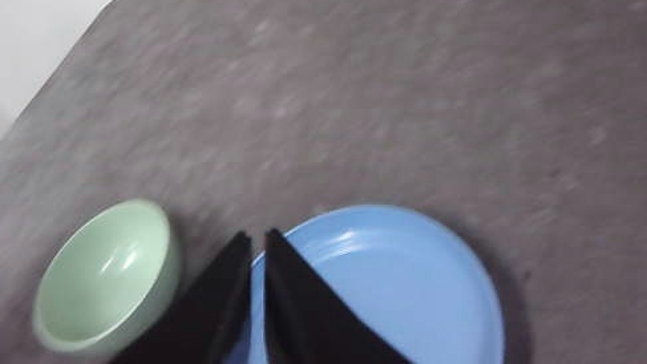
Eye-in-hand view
Operator: What lateral and vertical jog brings the TCP onto the line toward the blue plate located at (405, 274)? Round it. Reply in plain English.
Robot: Lining the jaws up with the blue plate requires a translation of 0.10 m to the right and 0.18 m down.
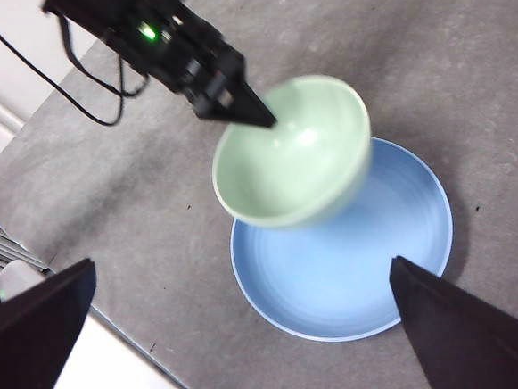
Operator: What lateral and vertical jog brings the TCP onto the line toward the blue plate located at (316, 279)? Round it. Reply in plain English.
Robot: Lining the jaws up with the blue plate requires a translation of 0.07 m to the right and 0.15 m down.
